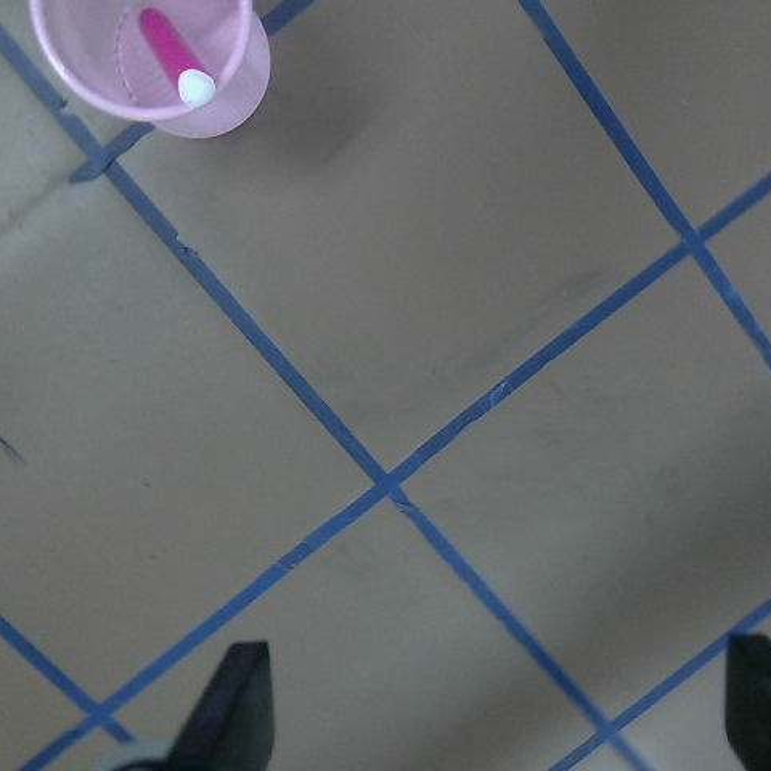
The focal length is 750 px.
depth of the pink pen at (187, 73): 303 millimetres
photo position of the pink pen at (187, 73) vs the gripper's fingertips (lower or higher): higher
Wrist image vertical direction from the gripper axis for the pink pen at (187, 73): up
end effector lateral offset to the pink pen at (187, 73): 114 millimetres to the left
